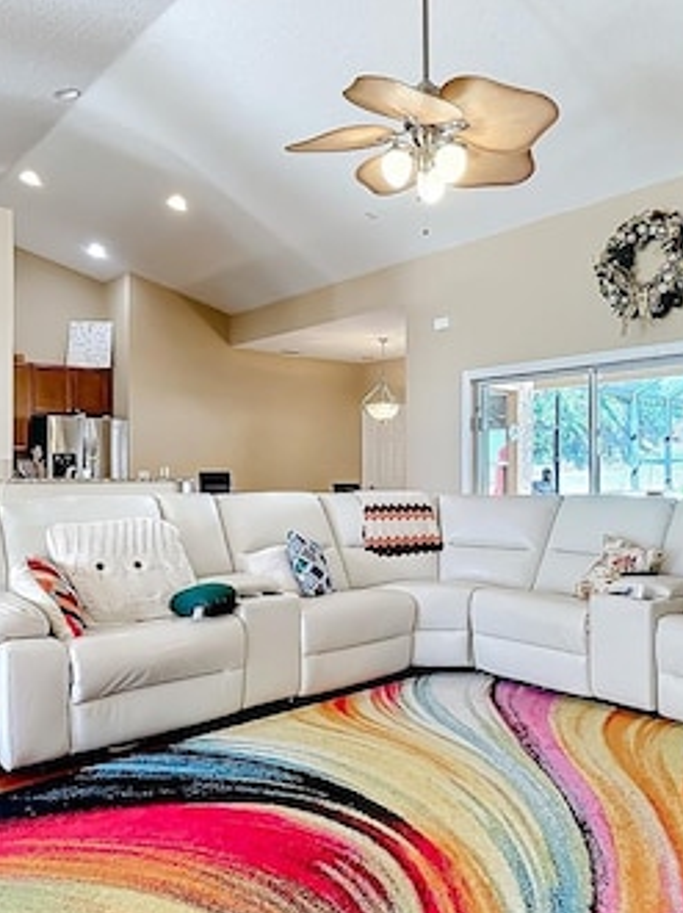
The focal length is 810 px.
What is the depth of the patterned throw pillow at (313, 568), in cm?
416.4
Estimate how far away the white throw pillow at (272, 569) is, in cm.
415.2
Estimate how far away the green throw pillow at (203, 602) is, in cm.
350.8
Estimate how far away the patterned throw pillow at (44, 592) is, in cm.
321.5
